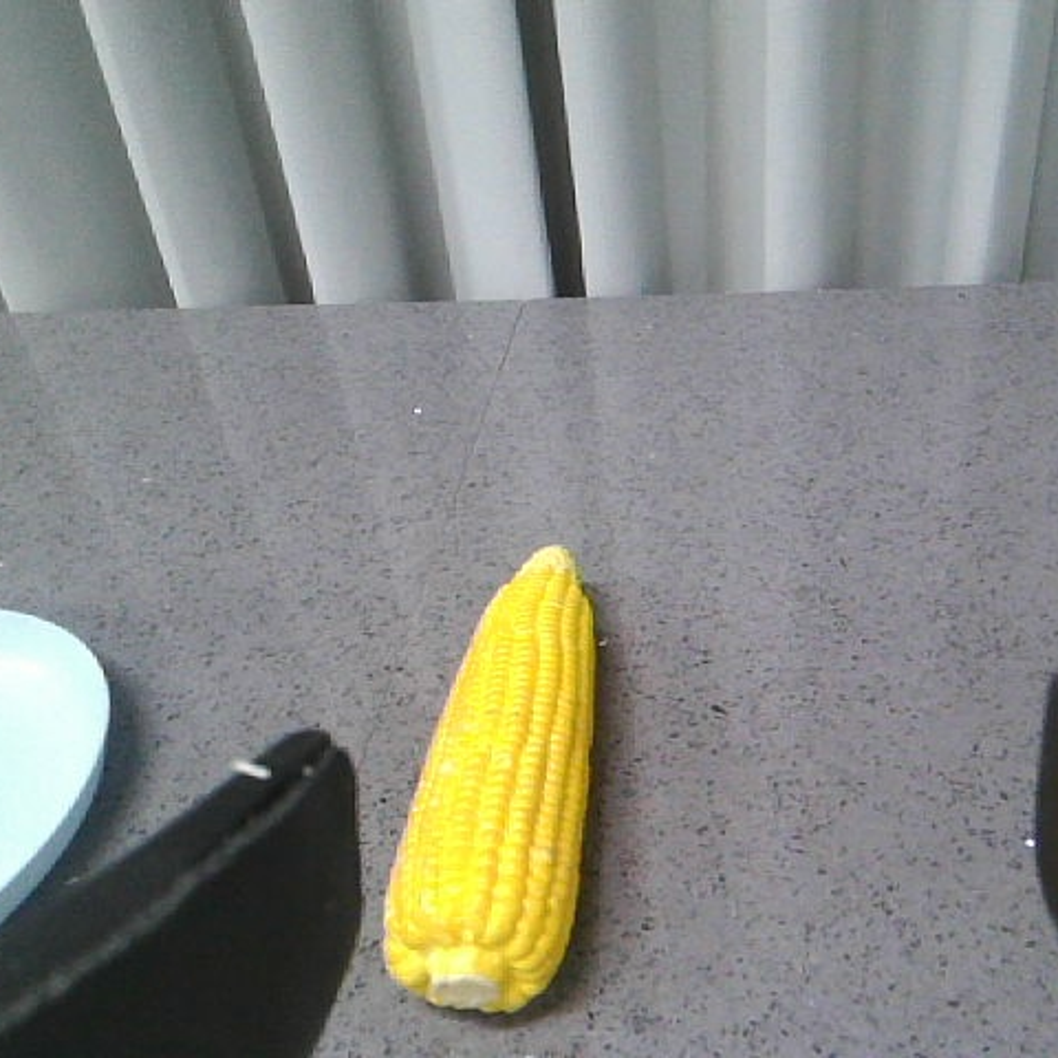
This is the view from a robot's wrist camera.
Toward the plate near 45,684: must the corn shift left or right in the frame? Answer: Left
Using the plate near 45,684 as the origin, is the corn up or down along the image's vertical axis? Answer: Down
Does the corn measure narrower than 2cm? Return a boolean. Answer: False
